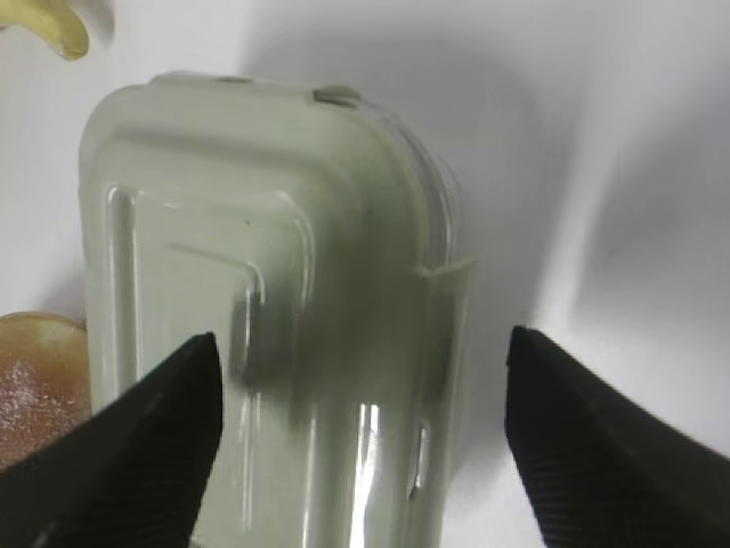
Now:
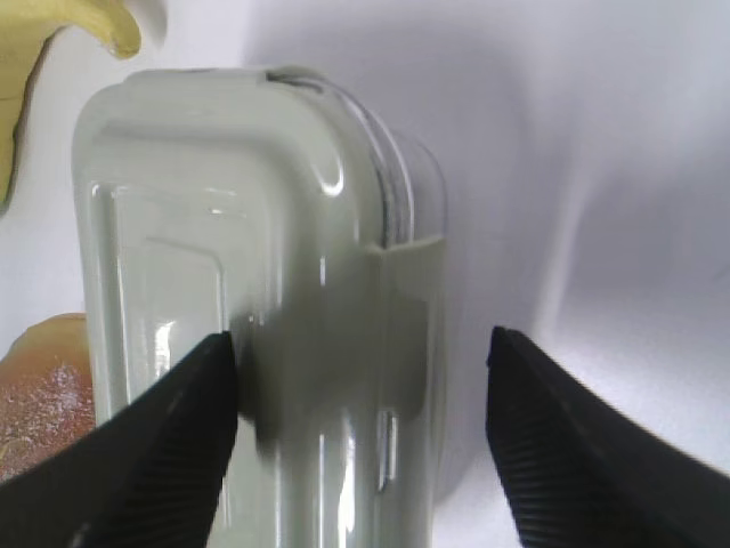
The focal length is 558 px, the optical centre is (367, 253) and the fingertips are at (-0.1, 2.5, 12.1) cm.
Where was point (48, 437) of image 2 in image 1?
[5, 434]
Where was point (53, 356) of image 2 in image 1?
[7, 354]
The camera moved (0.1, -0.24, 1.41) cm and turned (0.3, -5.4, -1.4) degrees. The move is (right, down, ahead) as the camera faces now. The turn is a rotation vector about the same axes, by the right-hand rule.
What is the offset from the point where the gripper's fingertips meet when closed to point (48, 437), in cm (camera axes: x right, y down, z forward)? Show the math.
Same point in image 1: (5, 434)
Lens distortion: small
Without the rotation = (5, 434) rotated by (-0.3, 5.4, 1.4) degrees = (71, 420)
Disparity in x = 71 - 48 = 23 px
Pixels from centre = 71 - 367 = -296 px
Depth = (focal length * move right - pixels from centre * move ahead) / disparity = (558 * 0.1 - (-296) * 1.41) / 23 = (55.8 - (-417.36)) / 23 = 473.16 / 23 = 20.6 cm
Right of the camera: about -11.6 cm
Down from the camera: about 6.7 cm
From the fingertips = (right, down, depth) - fingertips = (-11.6, 6.7, 20.6) - (-0.1, 2.5, 12.1) = (-11.5, 4.2, 8.5) cm
Would the fingertips close on that exact spot? no
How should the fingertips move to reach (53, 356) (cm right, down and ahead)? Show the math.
Same point in image 1: (7, 354)
Lens distortion: small
Without the rotation = (7, 354) rotated by (-0.3, 5.4, 1.4) degrees = (75, 344)
Disparity in x = 75 - 53 = 22 px
Pixels from centre = 75 - 367 = -292 px
Depth = (focal length * move right - pixels from centre * move ahead) / disparity = (558 * 0.1 - (-292) * 1.41) / 22 = (55.8 - (-411.72)) / 22 = 467.52 / 22 = 21.3 cm
Right of the camera = (x - centre x) * depth / focal length = (53 - 367) * 21.3 / 558 = -12.0 cm
Down from the camera = (y - centre y) * depth / focal length = (356 - 253) * 21.3 / 558 = 3.9 cm
From the fingertips = (right, down, depth) - fingertips = (-12.0, 3.9, 21.3) - (-0.1, 2.5, 12.1) = (-11.9, 1.4, 9.2) cm
Would the fingertips close on that exact spot? no
